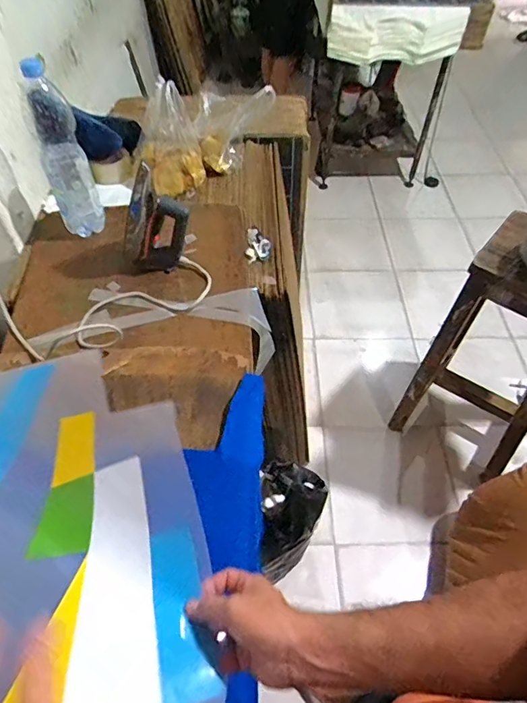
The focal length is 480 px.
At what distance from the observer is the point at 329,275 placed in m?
2.137

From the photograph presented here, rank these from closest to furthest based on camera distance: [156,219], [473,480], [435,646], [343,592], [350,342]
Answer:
1. [435,646]
2. [156,219]
3. [343,592]
4. [473,480]
5. [350,342]

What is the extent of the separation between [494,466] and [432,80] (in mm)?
1814

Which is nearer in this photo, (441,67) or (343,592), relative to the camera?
(343,592)

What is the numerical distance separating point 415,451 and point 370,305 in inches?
26.99

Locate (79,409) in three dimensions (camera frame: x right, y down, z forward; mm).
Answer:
(-204, 64, 531)

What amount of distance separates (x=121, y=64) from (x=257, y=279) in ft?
6.223

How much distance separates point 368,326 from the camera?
6.587 ft

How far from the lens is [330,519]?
4.711 feet

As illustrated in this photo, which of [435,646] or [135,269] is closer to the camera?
[435,646]

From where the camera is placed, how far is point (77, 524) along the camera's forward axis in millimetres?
511

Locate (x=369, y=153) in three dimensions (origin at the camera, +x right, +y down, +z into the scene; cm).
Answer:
(57.6, -107.3, 260.7)

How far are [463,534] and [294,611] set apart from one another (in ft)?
3.244

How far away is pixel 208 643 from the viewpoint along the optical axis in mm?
468

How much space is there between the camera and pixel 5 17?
1.340 meters

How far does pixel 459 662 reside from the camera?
38.1cm

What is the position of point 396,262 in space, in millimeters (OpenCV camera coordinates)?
(668, -445, 2413)

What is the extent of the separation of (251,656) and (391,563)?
1104mm

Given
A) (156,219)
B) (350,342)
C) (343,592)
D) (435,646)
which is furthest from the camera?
(350,342)

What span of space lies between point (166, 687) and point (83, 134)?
1140mm

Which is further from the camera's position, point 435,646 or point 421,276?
point 421,276

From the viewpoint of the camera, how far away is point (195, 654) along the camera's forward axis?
17.97 inches

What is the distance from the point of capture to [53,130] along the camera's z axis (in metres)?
0.889
